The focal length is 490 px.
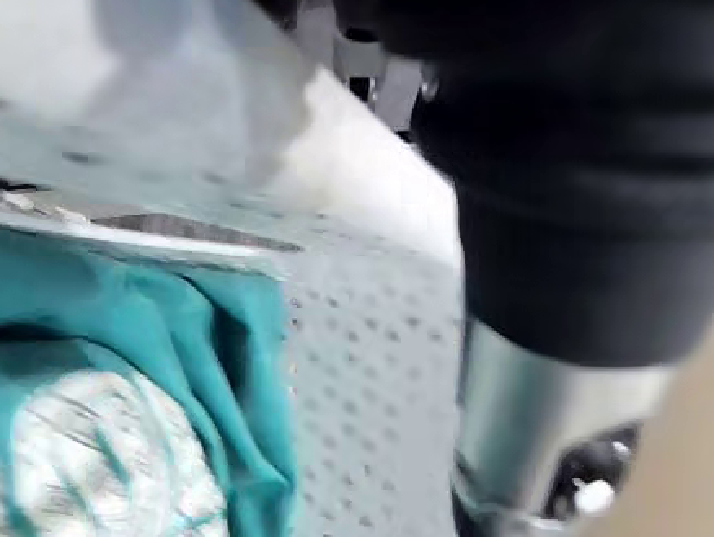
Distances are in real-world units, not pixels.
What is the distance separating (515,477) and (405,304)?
11.2cm

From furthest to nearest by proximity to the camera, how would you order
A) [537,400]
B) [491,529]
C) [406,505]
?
[406,505]
[491,529]
[537,400]

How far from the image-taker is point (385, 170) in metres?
0.101

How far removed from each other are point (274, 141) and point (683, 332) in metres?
0.068

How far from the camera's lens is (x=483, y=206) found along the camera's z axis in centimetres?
6.3

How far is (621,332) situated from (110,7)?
0.071 meters

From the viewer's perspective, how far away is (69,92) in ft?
0.143

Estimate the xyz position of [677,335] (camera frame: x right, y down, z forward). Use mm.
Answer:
(47, 10, 79)

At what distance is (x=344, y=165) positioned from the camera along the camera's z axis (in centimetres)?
8.8

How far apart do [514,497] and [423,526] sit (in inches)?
4.70

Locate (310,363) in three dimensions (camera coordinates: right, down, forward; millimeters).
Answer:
(-22, 43, 222)

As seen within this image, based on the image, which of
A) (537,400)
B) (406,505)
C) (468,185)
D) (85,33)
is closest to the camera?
(85,33)

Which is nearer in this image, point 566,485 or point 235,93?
point 235,93

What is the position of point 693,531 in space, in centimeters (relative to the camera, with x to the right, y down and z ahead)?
(19.4, 15.2, 31.4)

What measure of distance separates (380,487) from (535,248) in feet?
0.589

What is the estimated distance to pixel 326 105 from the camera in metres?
0.078

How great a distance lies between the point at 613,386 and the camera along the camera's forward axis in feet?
0.263

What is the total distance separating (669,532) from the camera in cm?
31.3

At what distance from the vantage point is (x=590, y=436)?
0.089 m

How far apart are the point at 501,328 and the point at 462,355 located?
0.052 ft

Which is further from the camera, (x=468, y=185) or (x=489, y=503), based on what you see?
(x=489, y=503)

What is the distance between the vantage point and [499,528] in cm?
13.2
